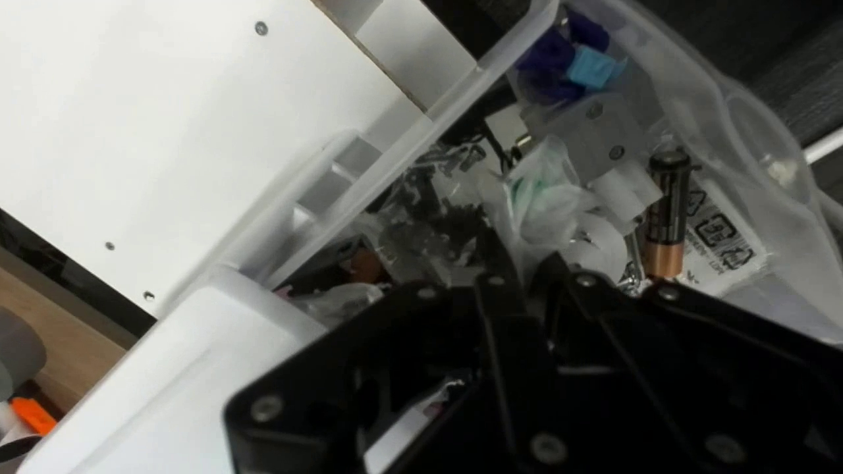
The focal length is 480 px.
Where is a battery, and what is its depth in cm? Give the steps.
Position in the image: (666, 214)
Edges: (647, 213), (686, 216)
Span in the image = √((686 - 647)² + (216 - 213)²) = 39 px
Real span ≈ 1.4 cm
Depth = focal length × real span / span in the image = 480 × 1.4 / 39 = 17.2 cm
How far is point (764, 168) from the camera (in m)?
0.160
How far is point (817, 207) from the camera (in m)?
0.158
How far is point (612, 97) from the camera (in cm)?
16.8
